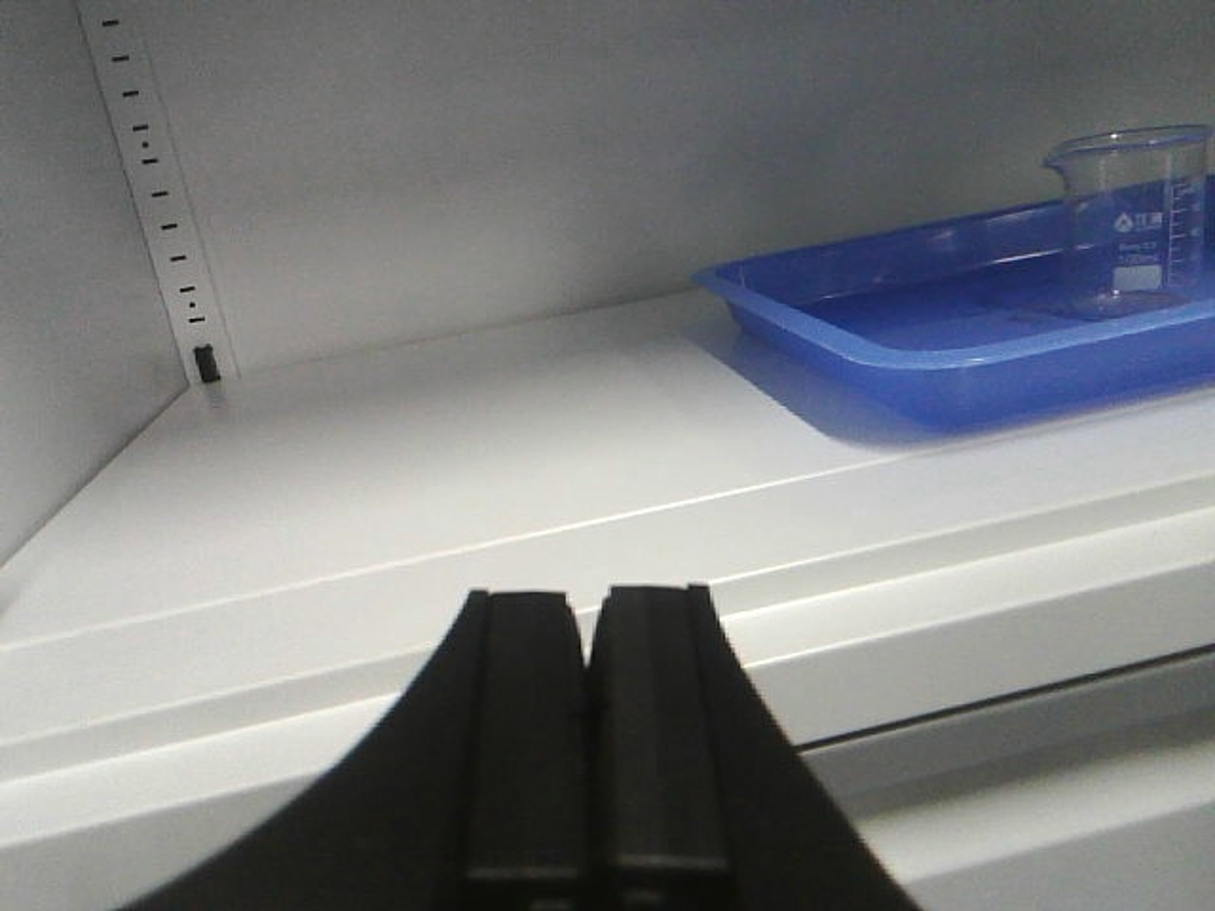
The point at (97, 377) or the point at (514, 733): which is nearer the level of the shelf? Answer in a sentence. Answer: The point at (97, 377) is lower.
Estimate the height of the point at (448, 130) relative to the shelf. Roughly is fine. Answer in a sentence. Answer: It's 5 inches up.
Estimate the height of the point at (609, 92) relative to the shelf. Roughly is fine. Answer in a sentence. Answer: It's 5 inches up.
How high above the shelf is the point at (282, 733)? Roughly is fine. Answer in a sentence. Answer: It's 0 inches up.
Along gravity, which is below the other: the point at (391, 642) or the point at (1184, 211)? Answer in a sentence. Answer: The point at (391, 642) is lower.
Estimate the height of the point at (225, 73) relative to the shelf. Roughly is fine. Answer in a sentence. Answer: It's 7 inches up.
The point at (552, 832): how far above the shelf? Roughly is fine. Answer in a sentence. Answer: Its height is 3 inches.
